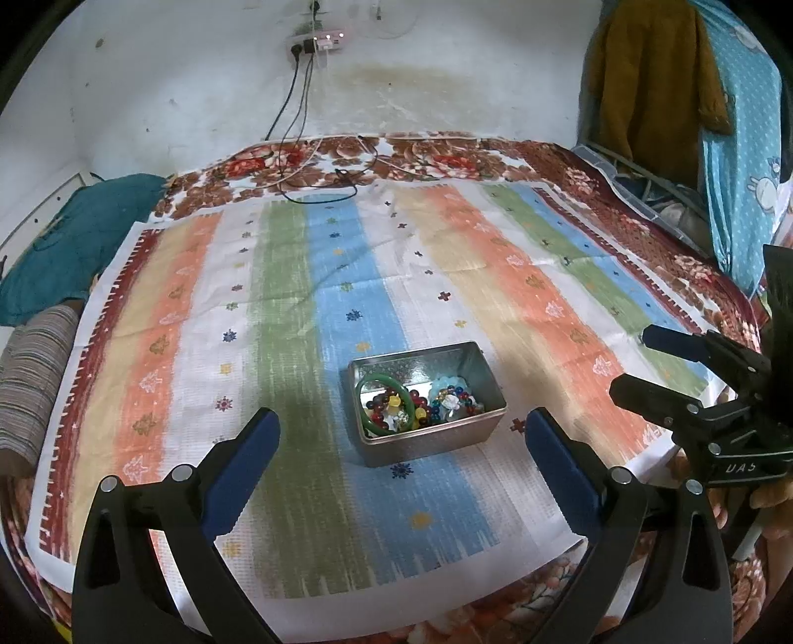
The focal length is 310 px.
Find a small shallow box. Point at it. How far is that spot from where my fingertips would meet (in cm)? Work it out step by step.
Where the fingertips would meet: pixel (401, 406), depth ≈ 13.1 cm
Small shallow box: pixel (420, 367), depth ≈ 33.7 cm
Ahead = object depth − fingertip depth = 33.7 − 13.1 = 20.6 cm
Right of the fingertips ≈ 2.1 cm
Down from the fingertips ≈ 1.0 cm
Distance = √(ahead² + right² + down²) = √(20.6² + 2.1² + 1.0²) = 20.7 cm
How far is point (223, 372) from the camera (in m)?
0.344
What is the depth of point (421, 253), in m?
0.546
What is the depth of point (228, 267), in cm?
49.6
